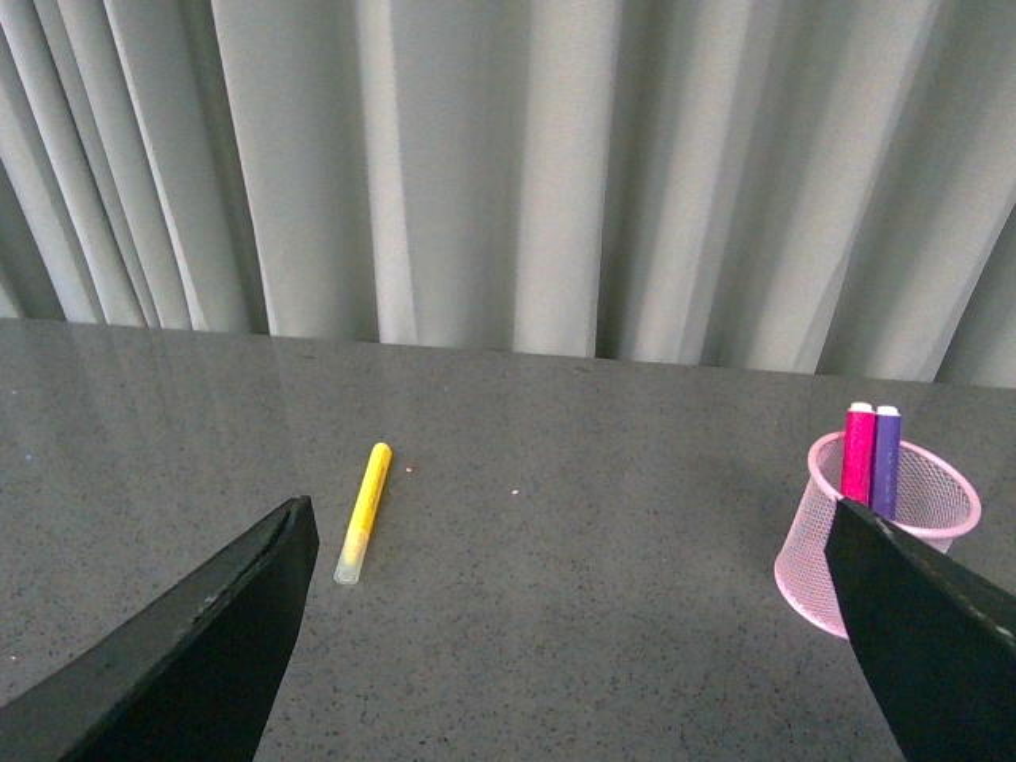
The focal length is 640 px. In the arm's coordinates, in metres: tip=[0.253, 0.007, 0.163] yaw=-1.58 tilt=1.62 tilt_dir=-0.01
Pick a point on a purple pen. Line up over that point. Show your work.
Purple pen: at (886, 421)
Where the gripper would land: below the picture
Gap right in the picture ~ 0.209 m
Gap up in the picture ~ 0.228 m
Picture right, in the arm's axes = (cos(yaw), sin(yaw)) = (cos(-1.58), sin(-1.58)) = (-0.009, -1.000)
Picture up, in the arm's axes = (-sin(yaw), cos(yaw)) = (1.000, -0.009)
Move = gap right * picture right + gap up * picture up = 0.209 * (-0.009, -1.000) + 0.228 * (1.000, -0.009) = (0.226, -0.211) m
Goal = tip + move = (0.253, 0.007) + (0.226, -0.211) = (0.479, -0.204) m
Length of the move = sqrt(0.226**2 + (-0.211)**2) = 0.309 m
Lined up to begin with (within 0.02 m)? 0.309 >= 0.02, so no
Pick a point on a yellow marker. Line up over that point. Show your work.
Yellow marker: at (351, 559)
Where the gripper would land: below the picture
Gap right in the picture ~ -0.104 m
Gap up in the picture ~ 0.238 m
Picture right, in the arm's axes = (cos(yaw), sin(yaw)) = (cos(-1.58), sin(-1.58)) = (-0.009, -1.000)
Picture up, in the arm's axes = (-sin(yaw), cos(yaw)) = (1.000, -0.009)
Move = gap right * picture right + gap up * picture up = -0.104 * (-0.009, -1.000) + 0.238 * (1.000, -0.009) = (0.239, 0.102) m
Goal = tip + move = (0.253, 0.007) + (0.239, 0.102) = (0.492, 0.109) m
Length of the move = sqrt(0.239**2 + 0.102**2) = 0.260 m
Lined up to begin with (within 0.02 m)? 0.260 >= 0.02, so no
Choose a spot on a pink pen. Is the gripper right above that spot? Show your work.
Pink pen: at (859, 437)
Where the gripper would land: below the picture
Gap right in the picture ~ 0.192 m
Gap up in the picture ~ 0.221 m
Picture right, in the arm's axes = (cos(yaw), sin(yaw)) = (cos(-1.58), sin(-1.58)) = (-0.009, -1.000)
Picture up, in the arm's axes = (-sin(yaw), cos(yaw)) = (1.000, -0.009)
Move = gap right * picture right + gap up * picture up = 0.192 * (-0.009, -1.000) + 0.221 * (1.000, -0.009) = (0.219, -0.194) m
Goal = tip + move = (0.253, 0.007) + (0.219, -0.194) = (0.472, -0.187) m
Length of the move = sqrt(0.219**2 + (-0.194)**2) = 0.293 m
Lined up (within 0.02 m)? 0.293 >= 0.02, so no
